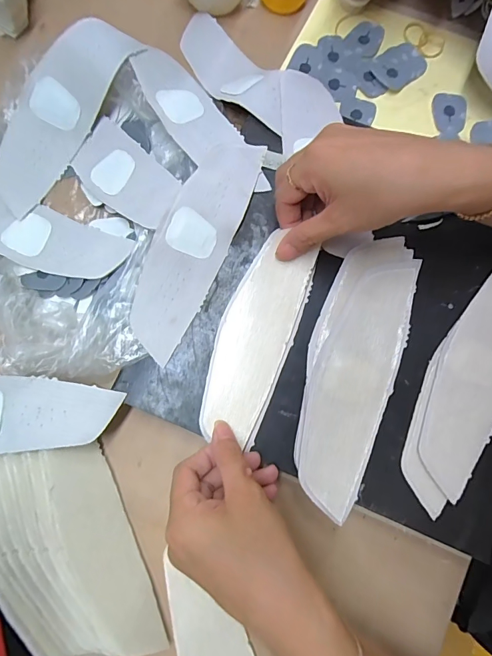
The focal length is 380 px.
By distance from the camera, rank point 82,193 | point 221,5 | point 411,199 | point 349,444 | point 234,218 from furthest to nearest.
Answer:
1. point 221,5
2. point 82,193
3. point 234,218
4. point 349,444
5. point 411,199

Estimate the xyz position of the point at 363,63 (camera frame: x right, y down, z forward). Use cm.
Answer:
(11.3, -25.5, 37.7)

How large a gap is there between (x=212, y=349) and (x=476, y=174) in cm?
20.9

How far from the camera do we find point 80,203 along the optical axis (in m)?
0.35

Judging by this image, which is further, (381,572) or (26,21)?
(26,21)

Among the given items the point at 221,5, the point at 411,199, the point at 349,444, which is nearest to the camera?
the point at 411,199

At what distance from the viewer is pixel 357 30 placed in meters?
0.39

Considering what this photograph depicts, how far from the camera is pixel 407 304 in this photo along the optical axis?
0.30 metres

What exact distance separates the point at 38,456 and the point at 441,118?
1.489ft

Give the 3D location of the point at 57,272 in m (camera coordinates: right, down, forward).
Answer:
(-0.160, -0.047, 0.325)

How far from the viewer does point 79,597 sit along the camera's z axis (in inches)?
9.94

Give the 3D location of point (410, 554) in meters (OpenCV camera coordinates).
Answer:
(0.127, 0.176, 0.297)

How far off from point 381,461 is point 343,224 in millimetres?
176

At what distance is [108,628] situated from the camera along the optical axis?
254 millimetres

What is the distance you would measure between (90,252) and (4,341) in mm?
99

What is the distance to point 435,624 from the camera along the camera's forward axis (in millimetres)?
283

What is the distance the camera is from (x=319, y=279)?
1.036 ft

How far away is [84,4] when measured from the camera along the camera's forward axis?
39.3 cm

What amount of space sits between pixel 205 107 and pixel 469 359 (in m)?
0.30

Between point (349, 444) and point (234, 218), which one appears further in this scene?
point (234, 218)

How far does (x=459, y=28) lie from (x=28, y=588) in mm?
603

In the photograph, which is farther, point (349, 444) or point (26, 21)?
point (26, 21)

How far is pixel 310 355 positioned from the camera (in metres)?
0.29
